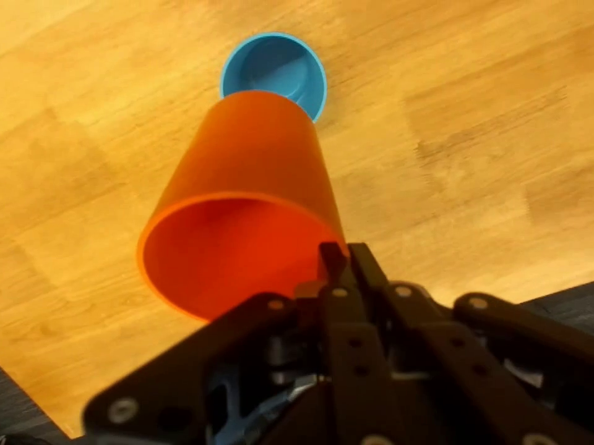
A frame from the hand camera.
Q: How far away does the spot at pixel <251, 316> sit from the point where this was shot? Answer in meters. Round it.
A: 0.11 meters
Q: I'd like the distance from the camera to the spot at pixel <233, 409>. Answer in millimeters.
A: 104 millimeters
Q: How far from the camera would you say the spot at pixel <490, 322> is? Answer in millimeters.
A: 117 millimeters
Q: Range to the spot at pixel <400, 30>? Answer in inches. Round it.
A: 15 inches
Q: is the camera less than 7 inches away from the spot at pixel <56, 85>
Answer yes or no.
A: no
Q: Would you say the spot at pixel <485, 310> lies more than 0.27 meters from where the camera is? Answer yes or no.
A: no
